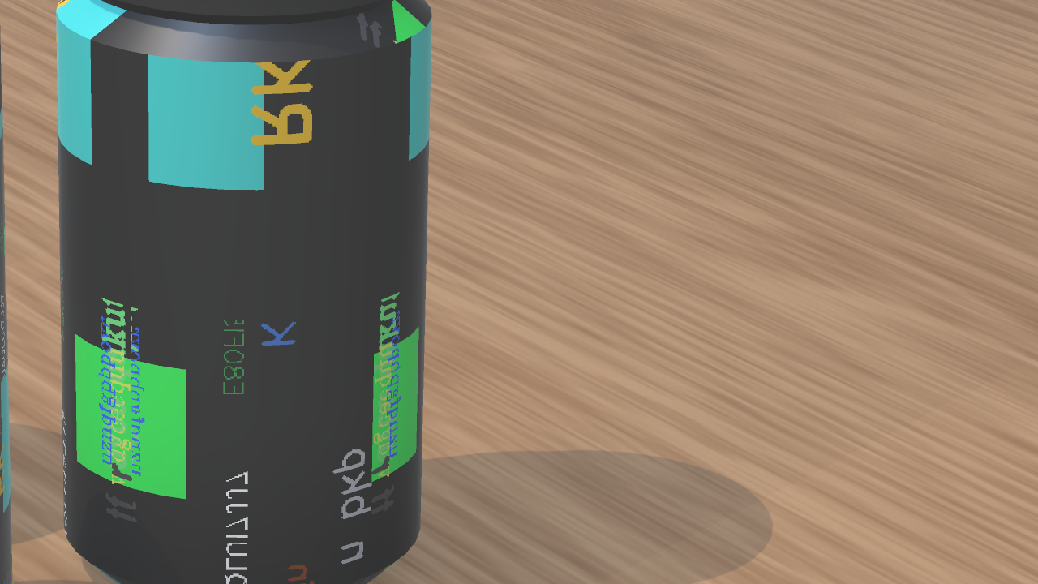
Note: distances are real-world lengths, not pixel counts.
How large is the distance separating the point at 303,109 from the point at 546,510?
0.11 meters

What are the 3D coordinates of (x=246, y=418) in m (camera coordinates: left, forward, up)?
(0.045, 0.583, -0.021)

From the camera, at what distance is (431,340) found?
72.8 centimetres

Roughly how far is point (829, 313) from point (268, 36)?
0.720 ft

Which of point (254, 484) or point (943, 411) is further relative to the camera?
point (943, 411)

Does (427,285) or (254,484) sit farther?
(427,285)

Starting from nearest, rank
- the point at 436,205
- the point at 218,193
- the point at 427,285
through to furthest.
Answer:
the point at 218,193 → the point at 427,285 → the point at 436,205

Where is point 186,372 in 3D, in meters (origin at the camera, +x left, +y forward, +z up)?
(0.055, 0.581, -0.013)

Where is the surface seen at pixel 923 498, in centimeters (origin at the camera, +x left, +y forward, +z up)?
(-7.6, 65.8, -3.9)

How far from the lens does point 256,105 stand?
564 mm

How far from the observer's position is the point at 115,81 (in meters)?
0.57

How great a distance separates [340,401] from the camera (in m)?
0.59

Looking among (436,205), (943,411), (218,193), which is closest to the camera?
(218,193)

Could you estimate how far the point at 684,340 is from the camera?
0.73m

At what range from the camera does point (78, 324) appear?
59.3cm

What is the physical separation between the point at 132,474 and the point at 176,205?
0.05 m

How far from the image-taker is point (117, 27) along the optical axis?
1.869ft

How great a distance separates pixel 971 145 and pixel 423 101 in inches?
12.00

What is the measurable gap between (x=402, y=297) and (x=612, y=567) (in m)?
0.07

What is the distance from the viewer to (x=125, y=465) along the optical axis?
0.59 metres

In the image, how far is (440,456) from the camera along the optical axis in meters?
0.67

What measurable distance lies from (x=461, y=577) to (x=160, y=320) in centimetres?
7.8

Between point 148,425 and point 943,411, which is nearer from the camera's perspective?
point 148,425
